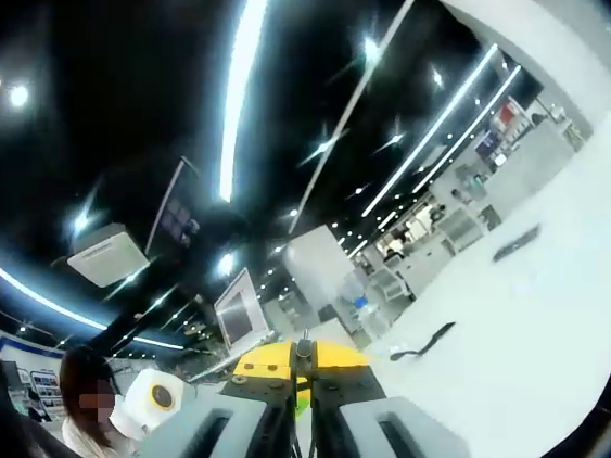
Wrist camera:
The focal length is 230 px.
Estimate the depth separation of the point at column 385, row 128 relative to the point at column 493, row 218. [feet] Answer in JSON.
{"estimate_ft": 6.6}
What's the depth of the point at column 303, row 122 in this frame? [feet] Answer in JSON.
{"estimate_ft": 9.1}
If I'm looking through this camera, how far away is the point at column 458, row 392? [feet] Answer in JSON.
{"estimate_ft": 0.5}
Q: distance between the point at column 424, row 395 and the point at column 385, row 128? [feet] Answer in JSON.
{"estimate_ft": 14.0}
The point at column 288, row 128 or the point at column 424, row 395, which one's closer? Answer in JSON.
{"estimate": "point at column 424, row 395"}
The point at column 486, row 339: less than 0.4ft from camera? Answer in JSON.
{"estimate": false}
